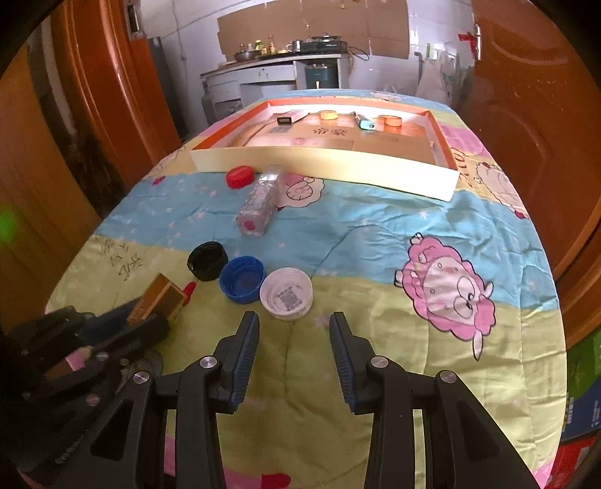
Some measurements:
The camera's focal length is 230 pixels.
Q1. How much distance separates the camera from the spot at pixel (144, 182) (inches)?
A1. 11.3 inches

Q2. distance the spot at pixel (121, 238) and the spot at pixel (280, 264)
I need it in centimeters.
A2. 19.5 centimeters

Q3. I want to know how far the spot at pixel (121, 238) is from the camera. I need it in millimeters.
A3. 208 millimeters

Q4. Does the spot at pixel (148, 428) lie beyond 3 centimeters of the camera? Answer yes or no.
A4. yes

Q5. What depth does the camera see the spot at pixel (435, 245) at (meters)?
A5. 0.151 meters

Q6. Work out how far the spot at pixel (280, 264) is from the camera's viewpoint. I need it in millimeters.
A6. 159 millimeters

